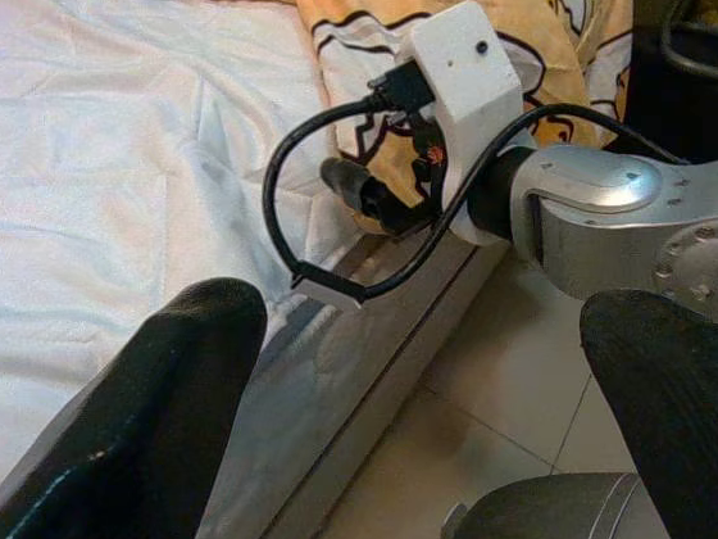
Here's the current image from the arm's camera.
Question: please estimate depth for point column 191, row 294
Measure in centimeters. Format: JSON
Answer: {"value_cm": 8.9}

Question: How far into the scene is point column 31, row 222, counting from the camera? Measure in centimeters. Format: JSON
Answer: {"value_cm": 28.1}

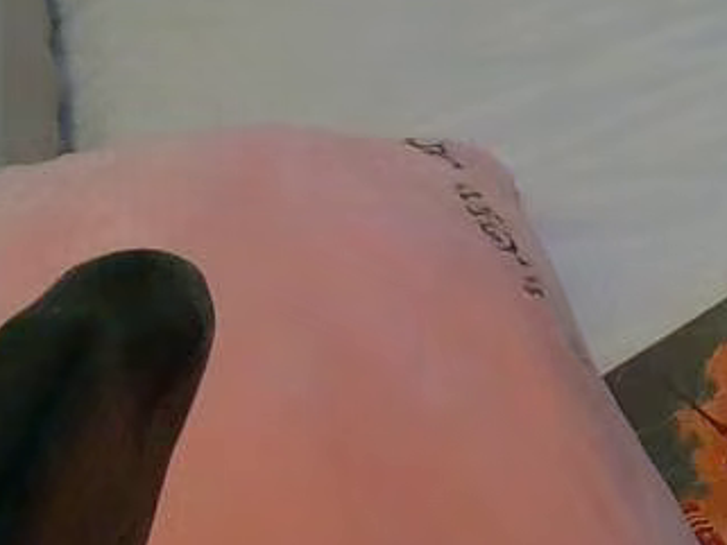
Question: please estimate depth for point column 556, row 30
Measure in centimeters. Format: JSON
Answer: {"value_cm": 50.2}

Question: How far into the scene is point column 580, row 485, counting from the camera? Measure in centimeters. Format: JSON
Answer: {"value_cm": 20.6}

